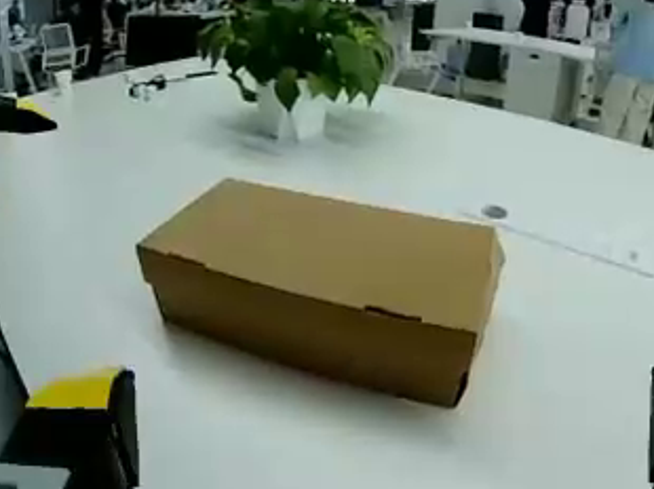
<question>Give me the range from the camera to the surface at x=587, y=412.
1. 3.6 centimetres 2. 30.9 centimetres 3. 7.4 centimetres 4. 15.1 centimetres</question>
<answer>2</answer>
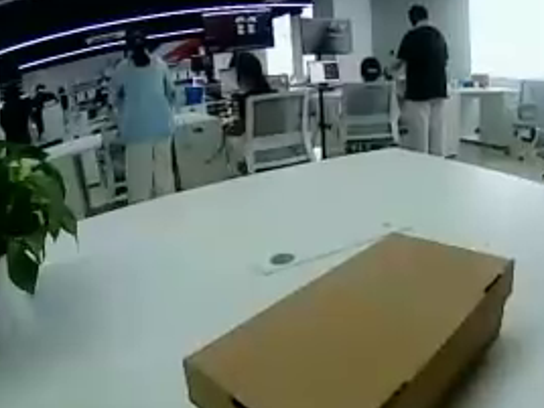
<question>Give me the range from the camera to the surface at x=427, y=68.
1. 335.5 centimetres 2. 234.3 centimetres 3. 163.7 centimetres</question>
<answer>1</answer>
